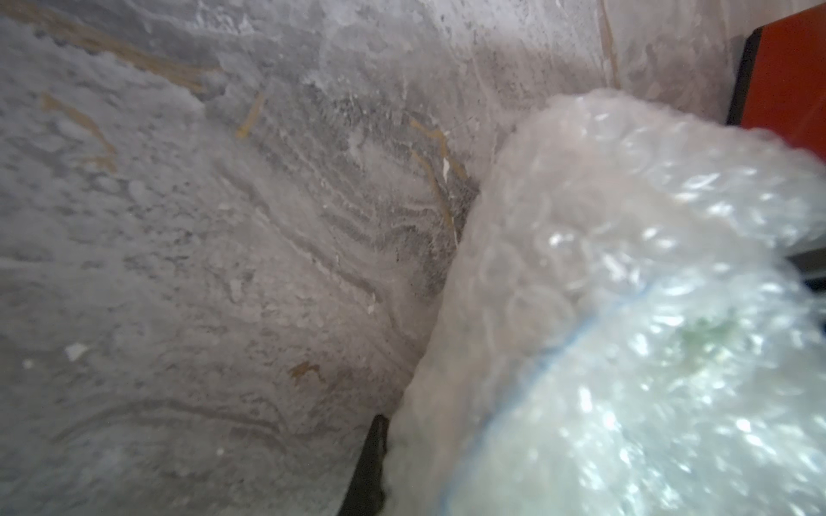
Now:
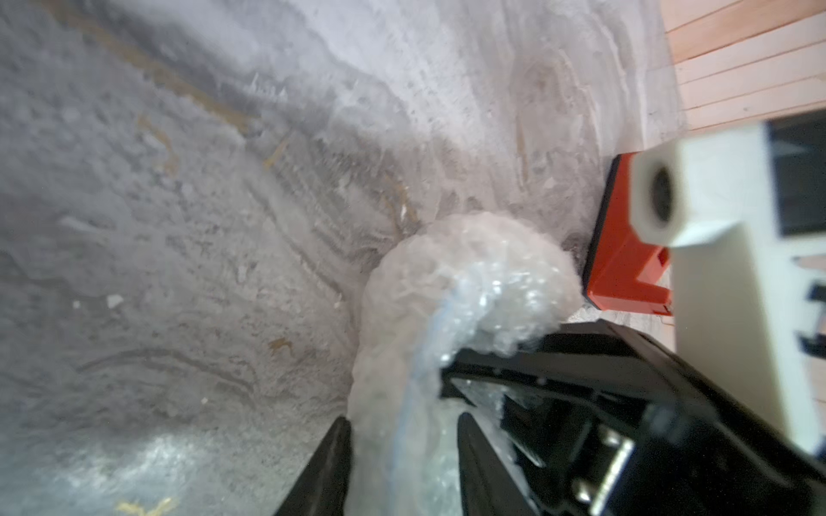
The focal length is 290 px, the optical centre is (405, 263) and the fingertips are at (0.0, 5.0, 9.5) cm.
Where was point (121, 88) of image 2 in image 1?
[8, 59]
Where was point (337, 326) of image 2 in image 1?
[375, 335]
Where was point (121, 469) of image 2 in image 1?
out of view
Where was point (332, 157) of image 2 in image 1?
[333, 107]
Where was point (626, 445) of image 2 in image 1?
out of view
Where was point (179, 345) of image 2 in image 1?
[172, 391]
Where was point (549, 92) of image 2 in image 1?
out of view
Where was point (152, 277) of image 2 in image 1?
[117, 313]
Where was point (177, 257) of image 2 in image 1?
[145, 283]
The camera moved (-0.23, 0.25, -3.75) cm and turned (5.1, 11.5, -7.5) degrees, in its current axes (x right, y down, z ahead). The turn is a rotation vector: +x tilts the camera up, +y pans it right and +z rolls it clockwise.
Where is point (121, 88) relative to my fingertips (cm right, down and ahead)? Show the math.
Match in image 1: (8, 59)
Lens distortion: small
With the camera's turn undone = (8, 59) rotated by (-5.1, -11.5, 7.5) degrees = (-132, -37)
Parallax in x = -132 - 121 = -253 px
Pixels from centre = -132 - 405 = -537 px
Depth = (focal length * move right - pixels from centre * move ahead) / parallax = (290 * (-0.23) - (-537) * (-3.75)) / (-253) = (-66.7 - 2013.75) / (-253) = -2080.45 / (-253) = 8.2 cm
Right of the camera ≈ -8.1 cm
Down from the camera ≈ -4.7 cm
Offset = (right, down, depth) - fingertips = (-8.1, -4.7, 8.2) - (0.0, 5.0, 9.5) = (-8.1, -9.7, -1.3) cm
Between the fingers? no
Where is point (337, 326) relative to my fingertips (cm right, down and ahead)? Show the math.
Match in image 1: (375, 335)
Lens distortion: small
With the camera's turn undone = (375, 335) rotated by (-5.1, -11.5, 7.5) degrees = (301, 358)
Parallax in x = 301 - 337 = -36 px
Pixels from centre = 301 - 405 = -104 px
Depth = (focal length * move right - pixels from centre * move ahead) / parallax = (290 * (-0.23) - (-104) * (-3.75)) / (-36) = (-66.7 - 390) / (-36) = -456.7 / (-36) = 12.7 cm
Right of the camera ≈ -3.0 cm
Down from the camera ≈ 2.6 cm
Offset = (right, down, depth) - fingertips = (-3.0, 2.6, 12.7) - (0.0, 5.0, 9.5) = (-3.0, -2.4, 3.2) cm
Between the fingers? no
